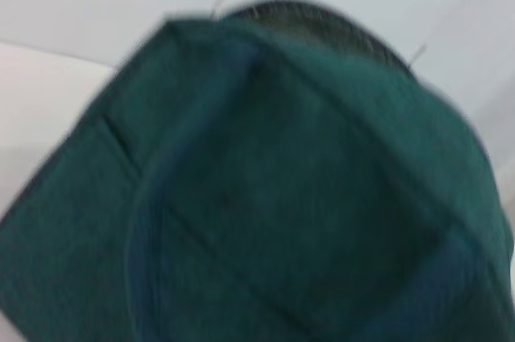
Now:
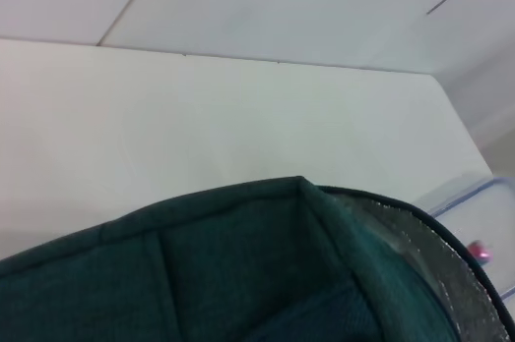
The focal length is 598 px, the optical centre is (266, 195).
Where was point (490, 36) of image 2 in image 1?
[459, 98]
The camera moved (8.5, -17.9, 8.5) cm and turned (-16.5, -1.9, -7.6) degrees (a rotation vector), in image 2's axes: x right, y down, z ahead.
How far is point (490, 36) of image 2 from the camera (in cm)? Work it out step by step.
Match in image 1: (459, 98)
Lens distortion: small
Corrected for the turn = (459, 98) rotated by (16.5, 1.9, 7.6) degrees = (524, -63)
Shift in y = -63 - 36 = -99 px
Pixels from centre = -63 - 195 = -258 px
Depth = (focal length * move down - pixels from centre * move ahead) / shift = (598 * (-17.9) - (-258) * 8.5) / (-99) = (-10704.2 - (-2193)) / (-99) = -8511.2 / (-99) = 86.0 cm
